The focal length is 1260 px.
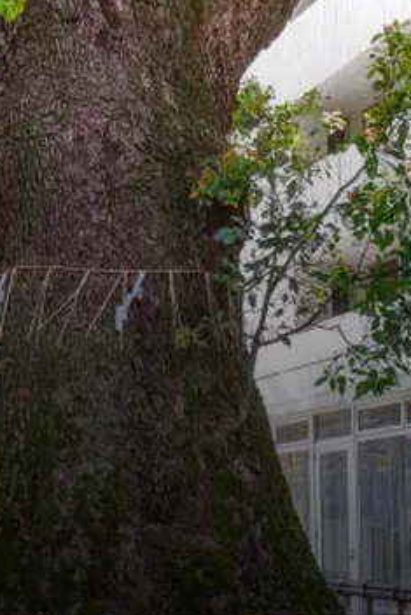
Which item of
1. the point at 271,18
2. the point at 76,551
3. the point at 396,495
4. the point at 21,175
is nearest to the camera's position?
the point at 76,551

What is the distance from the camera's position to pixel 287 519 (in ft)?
22.5

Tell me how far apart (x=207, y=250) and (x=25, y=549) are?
2.08 metres

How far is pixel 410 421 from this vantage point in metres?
16.4

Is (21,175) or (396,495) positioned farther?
(396,495)

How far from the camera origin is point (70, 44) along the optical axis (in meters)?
7.33

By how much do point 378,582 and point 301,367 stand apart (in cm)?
358

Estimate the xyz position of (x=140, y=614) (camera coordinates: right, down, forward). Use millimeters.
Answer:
(-305, 1443, 5944)

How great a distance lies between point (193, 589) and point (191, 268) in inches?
74.2

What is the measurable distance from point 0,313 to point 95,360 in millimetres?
688

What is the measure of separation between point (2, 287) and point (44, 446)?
3.52ft

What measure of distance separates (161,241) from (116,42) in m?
1.27

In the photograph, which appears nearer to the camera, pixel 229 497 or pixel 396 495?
pixel 229 497

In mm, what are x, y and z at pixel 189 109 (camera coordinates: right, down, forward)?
(-95, -1189, 7576)

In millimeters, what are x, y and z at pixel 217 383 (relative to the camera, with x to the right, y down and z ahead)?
(66, 415, 6923)

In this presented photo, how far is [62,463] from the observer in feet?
20.8

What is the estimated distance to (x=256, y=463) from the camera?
691 cm

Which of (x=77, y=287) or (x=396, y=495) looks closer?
(x=77, y=287)

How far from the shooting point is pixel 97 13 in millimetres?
7429

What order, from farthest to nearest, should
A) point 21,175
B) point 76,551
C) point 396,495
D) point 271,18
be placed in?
1. point 396,495
2. point 271,18
3. point 21,175
4. point 76,551

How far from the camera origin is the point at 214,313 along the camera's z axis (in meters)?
7.05

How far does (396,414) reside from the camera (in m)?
16.9

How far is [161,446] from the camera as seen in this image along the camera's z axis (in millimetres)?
6509
